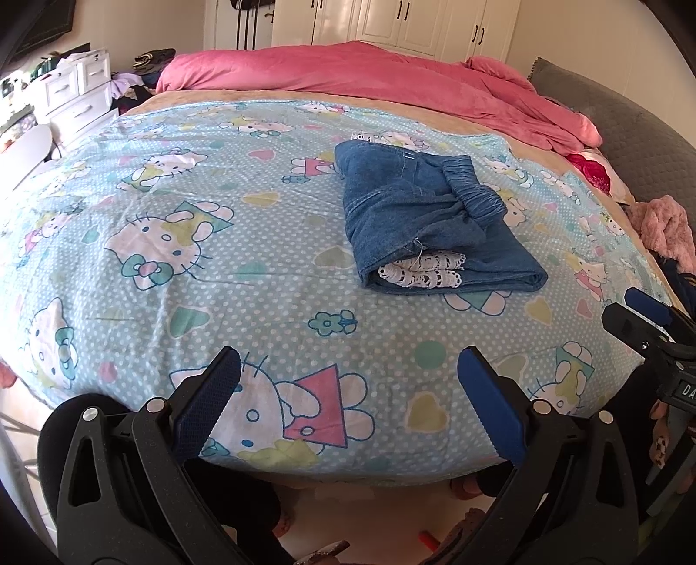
range to the surface at (x=475, y=469): 5.8 in
camera depth of the surface at (x=317, y=405): 5.5 in
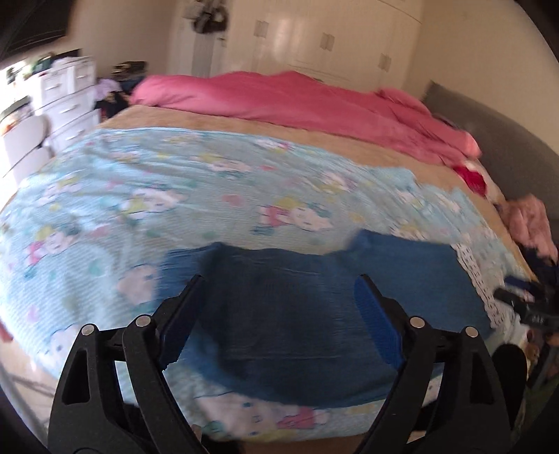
range to the surface at (x=331, y=209): 14.8 in
camera depth of the surface at (x=196, y=52): 88.8 in
